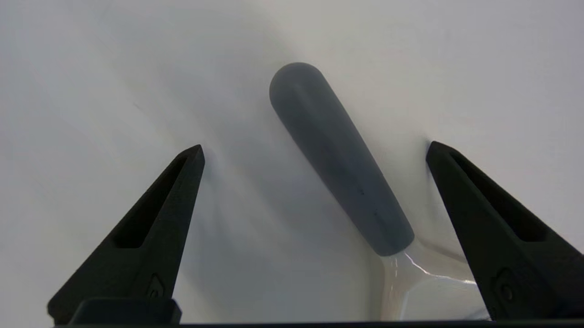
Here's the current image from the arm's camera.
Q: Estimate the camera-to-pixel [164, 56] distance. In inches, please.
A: ~5.5 inches
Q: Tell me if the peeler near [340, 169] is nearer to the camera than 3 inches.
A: Nope
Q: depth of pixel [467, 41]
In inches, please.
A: ~5.1 inches
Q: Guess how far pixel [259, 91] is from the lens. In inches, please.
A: ~5.3 inches
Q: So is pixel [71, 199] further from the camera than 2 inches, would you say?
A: Yep
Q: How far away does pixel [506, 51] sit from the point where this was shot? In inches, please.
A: ~5.0 inches
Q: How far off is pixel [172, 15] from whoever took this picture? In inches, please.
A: ~5.4 inches
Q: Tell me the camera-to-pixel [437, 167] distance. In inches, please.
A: ~4.4 inches
